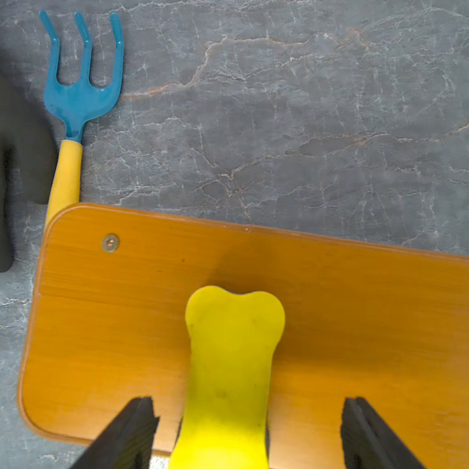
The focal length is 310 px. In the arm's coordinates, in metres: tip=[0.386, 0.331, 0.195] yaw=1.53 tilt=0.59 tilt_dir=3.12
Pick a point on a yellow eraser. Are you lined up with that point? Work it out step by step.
Yellow eraser: pixel (219, 465)
Going straight down, the gripper lands at: (247, 395)
Error right in the image ≈ -0.010 m
Error up in the image ≈ -0.022 m
Image right, in the arm's axes = (cos(yaw), sin(yaw)) = (cos(1.53), sin(1.53)) = (0.041, 0.999)
Image up, in the arm's axes = (-sin(yaw), cos(yaw)) = (-0.999, 0.041)
Move = error right · image right + error up · image up = -0.010 · (0.041, 0.999) + (-0.022) · (-0.999, 0.041) = (0.022, -0.011) m
Target = tip + move = (0.386, 0.331) + (0.022, -0.011) = (0.408, 0.320) m
Length of the move = √(0.022² + (-0.011)²) = 0.025 m
Lined up (within 0.02 m)? 0.025 ≥ 0.02, so no
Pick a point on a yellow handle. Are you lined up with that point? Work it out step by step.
Yellow handle: pixel (66, 182)
Going straight down, the gripper lands at: (247, 395)
Error right in the image ≈ -0.162 m
Error up in the image ≈ 0.120 m
Image right, in the arm's axes = (cos(yaw), sin(yaw)) = (cos(1.53), sin(1.53)) = (0.041, 0.999)
Image up, in the arm's axes = (-sin(yaw), cos(yaw)) = (-0.999, 0.041)
Move = error right · image right + error up · image up = -0.162 · (0.041, 0.999) + 0.120 · (-0.999, 0.041) = (-0.127, -0.157) m
Target = tip + move = (0.386, 0.331) + (-0.127, -0.157) = (0.259, 0.174) m
Length of the move = √((-0.127)² + (-0.157)²) = 0.202 m
Lined up (within 0.02 m)? 0.202 ≥ 0.02, so no
